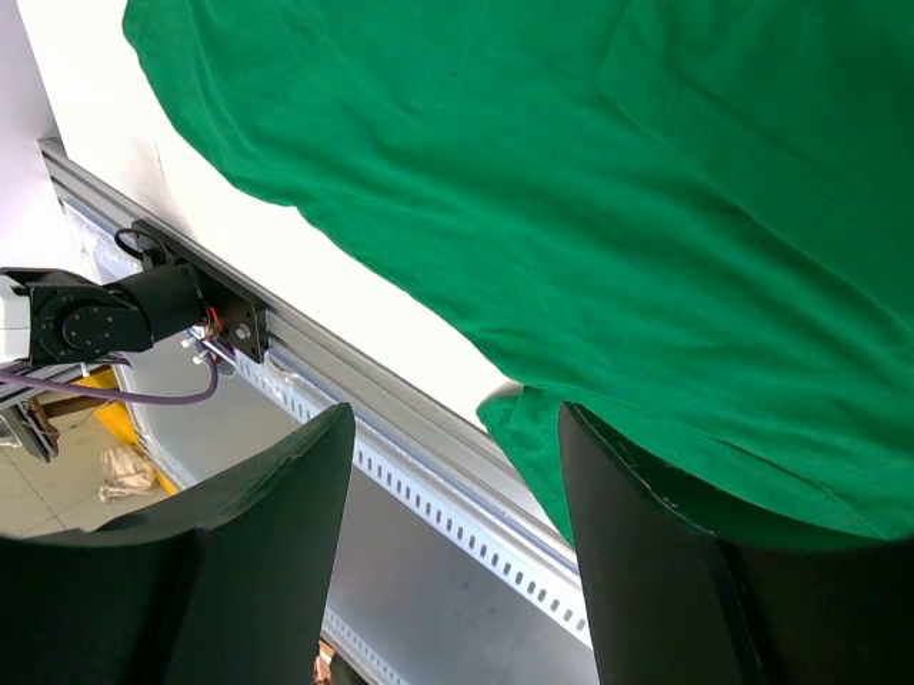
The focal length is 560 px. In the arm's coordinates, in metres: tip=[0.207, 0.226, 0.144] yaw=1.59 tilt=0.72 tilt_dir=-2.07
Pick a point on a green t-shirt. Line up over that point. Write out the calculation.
Green t-shirt: at (649, 199)
Spot straight below the gripper: (641, 265)
Error right in the image ≈ -0.001 m
Error up in the image ≈ 0.028 m
Image right, in the arm's axes = (cos(yaw), sin(yaw)) = (cos(1.59), sin(1.59)) = (-0.019, 1.000)
Image up, in the arm's axes = (-sin(yaw), cos(yaw)) = (-1.000, -0.019)
Move = error right × image right + error up × image up = -0.001 × (-0.019, 1.000) + 0.028 × (-1.000, -0.019) = (-0.028, -0.002) m
Goal = tip + move = (0.207, 0.226) + (-0.028, -0.002) = (0.179, 0.224) m
Length of the move = √((-0.028)² + (-0.002)²) = 0.028 m
Already lined up (within 0.02 m)? 0.028 ≥ 0.02, so no
